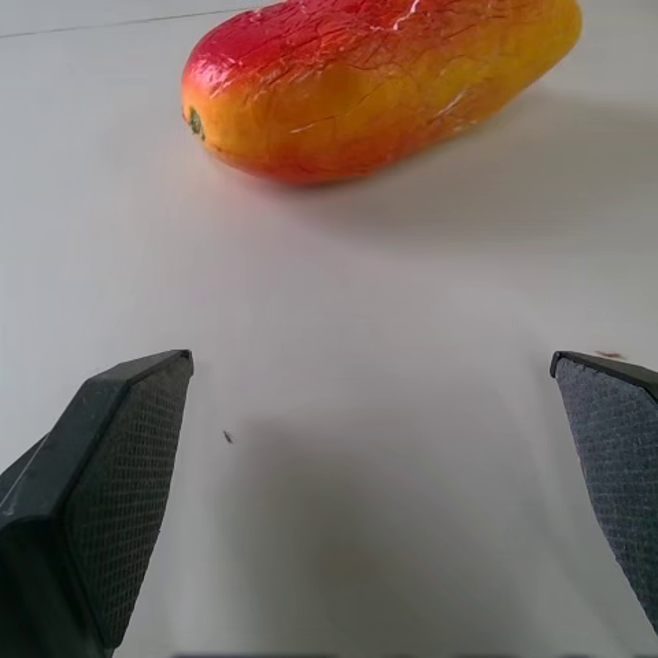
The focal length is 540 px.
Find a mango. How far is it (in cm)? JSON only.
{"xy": [379, 82], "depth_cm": 13.8}
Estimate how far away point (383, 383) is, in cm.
11.7
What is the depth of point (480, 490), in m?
0.103
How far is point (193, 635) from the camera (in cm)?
8.6
